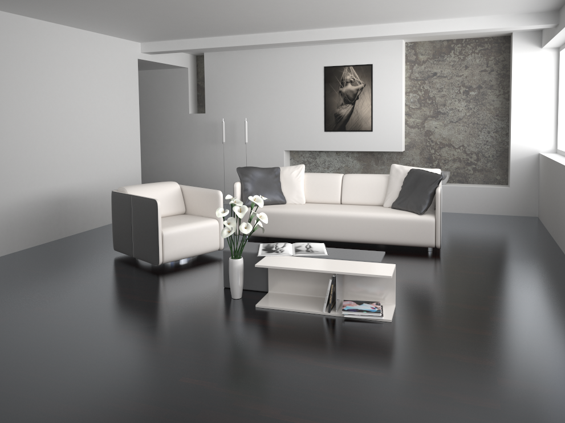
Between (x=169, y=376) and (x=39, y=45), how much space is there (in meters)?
4.28

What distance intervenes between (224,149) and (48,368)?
5777 mm

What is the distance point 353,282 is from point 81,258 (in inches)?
112

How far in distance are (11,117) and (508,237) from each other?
5.56 meters

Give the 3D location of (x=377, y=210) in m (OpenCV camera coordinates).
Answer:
(1.00, -0.01, 5.36)

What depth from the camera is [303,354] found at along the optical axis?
3.01m

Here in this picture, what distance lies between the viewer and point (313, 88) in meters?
7.63

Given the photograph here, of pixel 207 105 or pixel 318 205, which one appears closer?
pixel 318 205

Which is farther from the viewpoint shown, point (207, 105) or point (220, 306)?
point (207, 105)

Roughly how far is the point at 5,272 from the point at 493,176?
6.23 metres

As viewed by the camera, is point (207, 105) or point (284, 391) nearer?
point (284, 391)

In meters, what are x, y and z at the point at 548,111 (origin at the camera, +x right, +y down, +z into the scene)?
(3.54, -1.33, 6.60)

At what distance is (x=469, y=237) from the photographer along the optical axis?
5.80m

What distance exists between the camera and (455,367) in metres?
2.85

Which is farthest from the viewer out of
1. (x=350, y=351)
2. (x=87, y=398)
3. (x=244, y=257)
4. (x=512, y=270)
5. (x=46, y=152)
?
(x=46, y=152)

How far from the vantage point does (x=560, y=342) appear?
314 cm

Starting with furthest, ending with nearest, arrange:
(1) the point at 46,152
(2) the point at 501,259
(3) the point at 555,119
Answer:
1. (3) the point at 555,119
2. (1) the point at 46,152
3. (2) the point at 501,259

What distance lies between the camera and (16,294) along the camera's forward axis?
407 cm

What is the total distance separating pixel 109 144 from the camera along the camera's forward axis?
6606 mm

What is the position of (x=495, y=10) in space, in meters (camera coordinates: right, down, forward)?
(2.28, -2.14, 5.17)

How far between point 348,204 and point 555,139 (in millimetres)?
3090

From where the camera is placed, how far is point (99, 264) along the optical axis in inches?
192

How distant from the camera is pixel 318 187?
19.5ft
